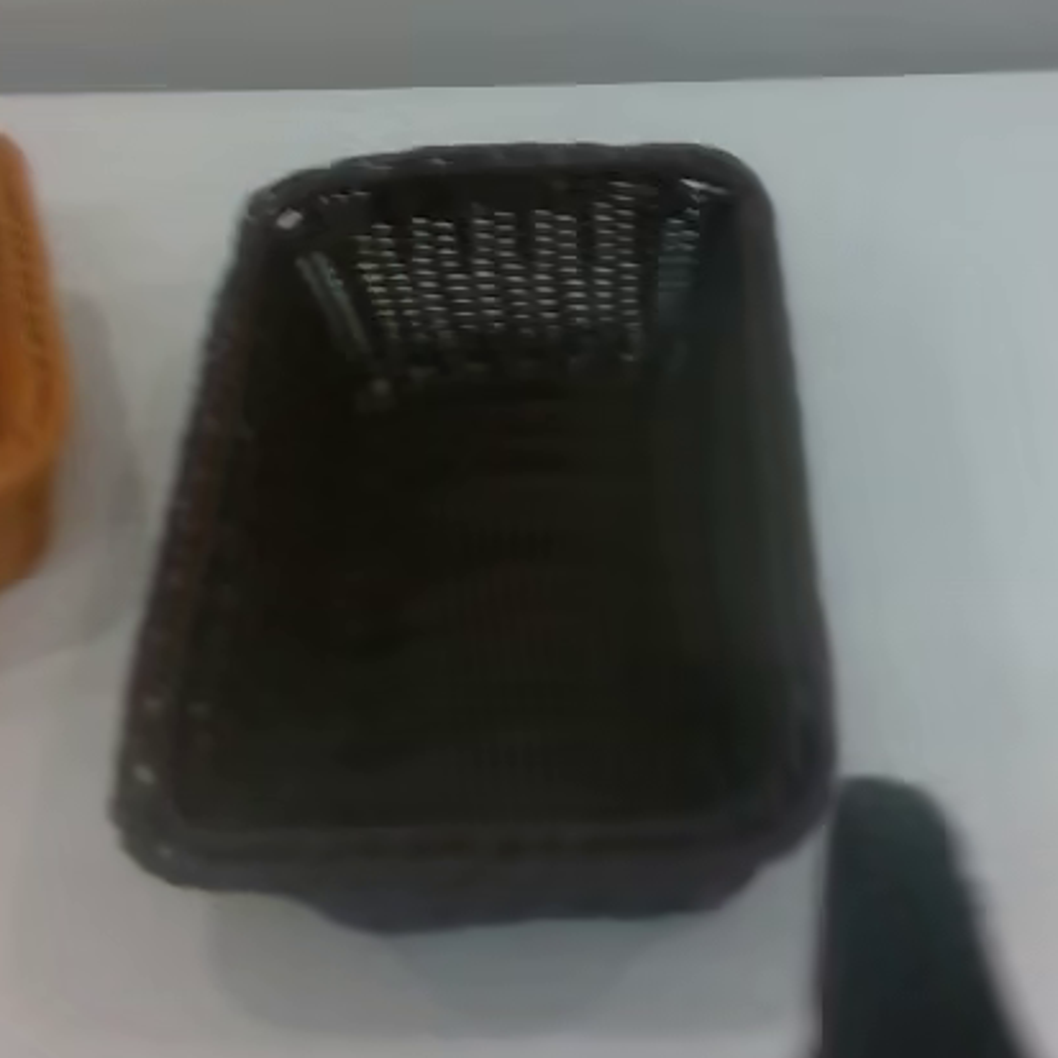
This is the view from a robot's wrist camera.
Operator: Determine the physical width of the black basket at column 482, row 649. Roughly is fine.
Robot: 19 cm
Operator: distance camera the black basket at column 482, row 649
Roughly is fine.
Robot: 52 cm
